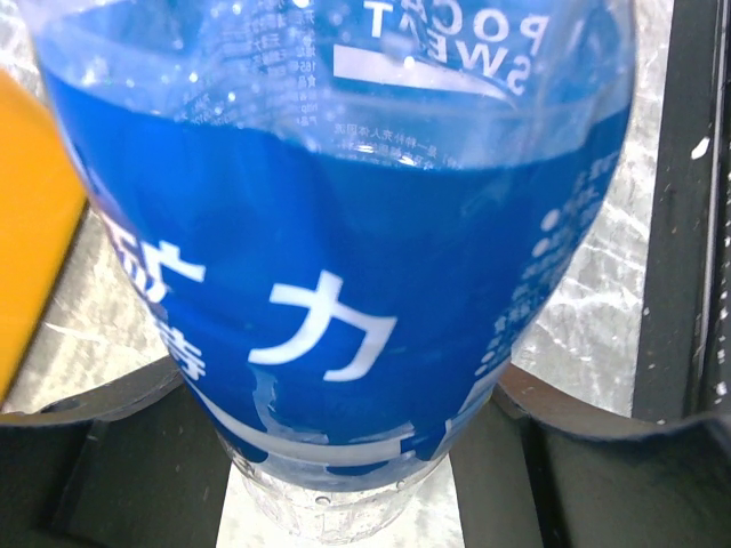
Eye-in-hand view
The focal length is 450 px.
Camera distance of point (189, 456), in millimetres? 97 millimetres
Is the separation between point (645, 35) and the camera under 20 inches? yes
